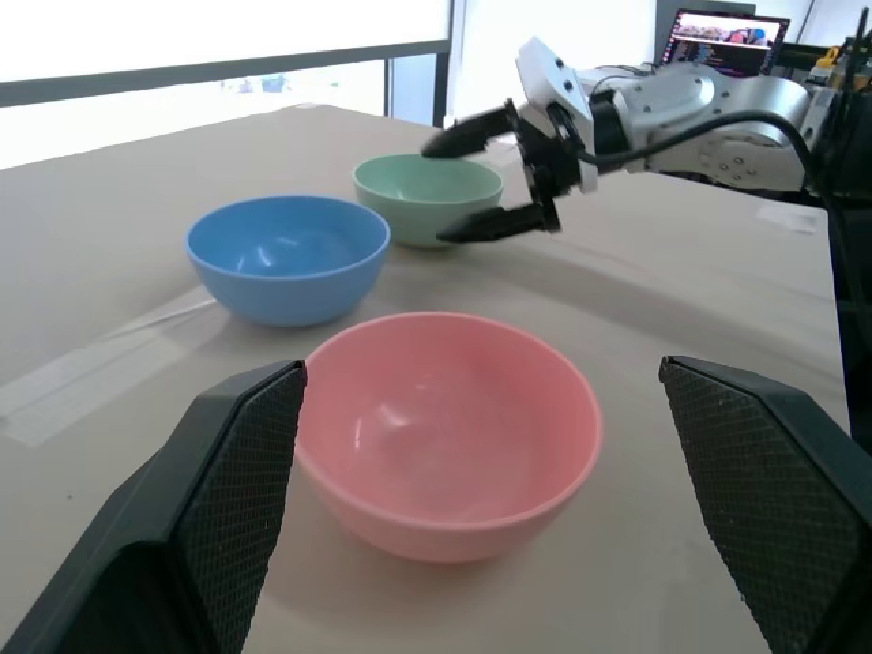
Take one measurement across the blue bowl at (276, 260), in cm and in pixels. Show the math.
Physical size ≈ 12.1 cm
Endpoints: (191, 260), (383, 260)
Apparent size = 383 - 191 = 192 px
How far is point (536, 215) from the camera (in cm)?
41.1
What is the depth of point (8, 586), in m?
0.21
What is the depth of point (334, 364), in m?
0.27
